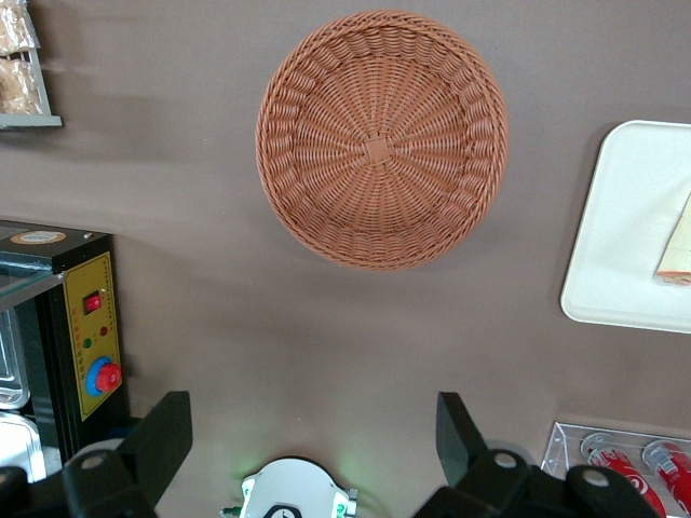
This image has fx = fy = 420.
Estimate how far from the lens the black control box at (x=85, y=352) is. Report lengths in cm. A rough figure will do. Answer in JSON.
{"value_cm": 58}
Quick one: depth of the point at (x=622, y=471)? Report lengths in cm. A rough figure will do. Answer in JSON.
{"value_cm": 58}
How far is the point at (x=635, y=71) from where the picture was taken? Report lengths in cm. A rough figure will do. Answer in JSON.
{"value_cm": 48}
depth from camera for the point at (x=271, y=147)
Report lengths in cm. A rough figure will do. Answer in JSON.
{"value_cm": 51}
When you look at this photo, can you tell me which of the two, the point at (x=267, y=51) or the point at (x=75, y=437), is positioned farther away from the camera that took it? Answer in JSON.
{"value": "point at (x=75, y=437)"}
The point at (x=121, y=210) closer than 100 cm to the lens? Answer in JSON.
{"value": true}
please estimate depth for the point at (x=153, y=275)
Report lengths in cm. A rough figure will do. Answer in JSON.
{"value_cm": 63}
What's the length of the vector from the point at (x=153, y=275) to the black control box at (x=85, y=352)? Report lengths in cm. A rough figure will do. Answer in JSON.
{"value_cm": 14}
